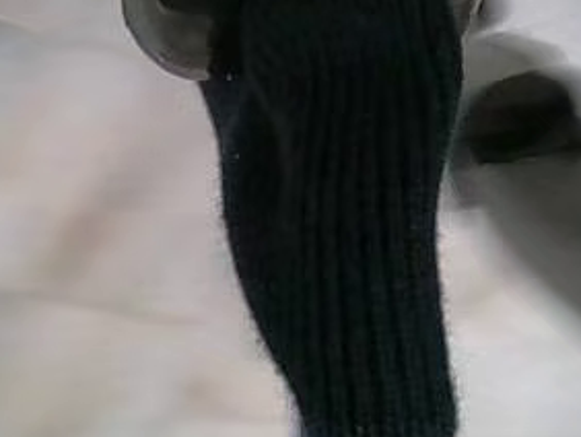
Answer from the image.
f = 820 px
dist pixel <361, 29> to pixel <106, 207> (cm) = 80.8
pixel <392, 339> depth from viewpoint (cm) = 6.4
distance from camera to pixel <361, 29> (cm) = 6.1
